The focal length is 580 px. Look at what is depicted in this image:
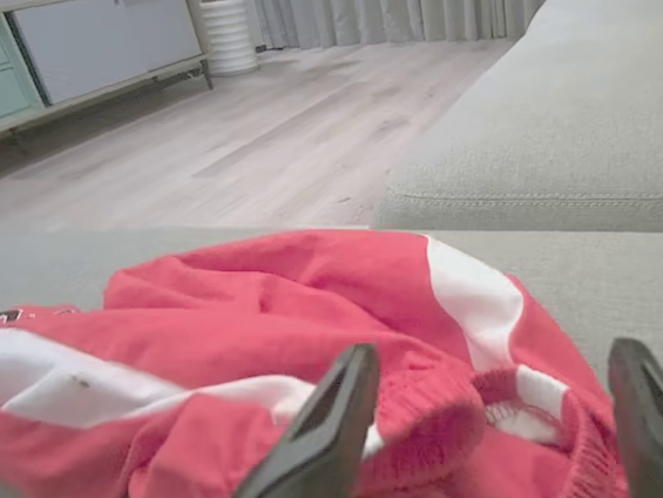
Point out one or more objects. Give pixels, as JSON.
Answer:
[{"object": "gathered elastic waistband", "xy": [485, 425]}]

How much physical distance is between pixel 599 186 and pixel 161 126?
2.33m

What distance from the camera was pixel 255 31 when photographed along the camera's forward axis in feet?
13.56

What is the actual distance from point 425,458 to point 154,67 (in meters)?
2.90

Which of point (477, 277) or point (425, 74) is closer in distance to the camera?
point (477, 277)

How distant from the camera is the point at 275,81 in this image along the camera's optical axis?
10.243 feet

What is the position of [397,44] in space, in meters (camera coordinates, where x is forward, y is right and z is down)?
(3.681, 0.409, -1.244)

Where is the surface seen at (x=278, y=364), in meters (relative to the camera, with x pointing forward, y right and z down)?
(0.196, -0.017, 0.038)

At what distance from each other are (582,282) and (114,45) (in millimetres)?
2675

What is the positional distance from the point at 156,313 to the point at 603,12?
51.93 inches

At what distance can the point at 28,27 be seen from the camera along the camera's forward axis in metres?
2.32

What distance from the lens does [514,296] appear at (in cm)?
21.1

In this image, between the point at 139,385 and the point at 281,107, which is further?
the point at 281,107

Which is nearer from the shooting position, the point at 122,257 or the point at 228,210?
the point at 122,257

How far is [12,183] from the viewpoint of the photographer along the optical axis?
2193 mm

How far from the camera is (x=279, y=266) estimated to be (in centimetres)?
28.5

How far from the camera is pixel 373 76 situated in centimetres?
289.0

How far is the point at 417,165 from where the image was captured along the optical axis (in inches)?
24.05
